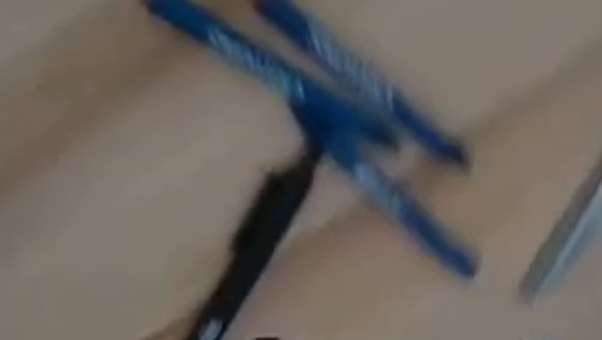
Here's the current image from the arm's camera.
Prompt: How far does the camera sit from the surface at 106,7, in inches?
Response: 8.2 inches.

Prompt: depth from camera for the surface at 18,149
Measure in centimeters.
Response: 21.6 centimeters.

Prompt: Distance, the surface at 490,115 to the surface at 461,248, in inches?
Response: 1.9 inches.

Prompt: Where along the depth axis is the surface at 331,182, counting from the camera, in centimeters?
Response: 23.5 centimeters.

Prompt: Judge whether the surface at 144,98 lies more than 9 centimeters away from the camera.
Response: Yes.

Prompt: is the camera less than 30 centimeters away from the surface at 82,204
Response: Yes.

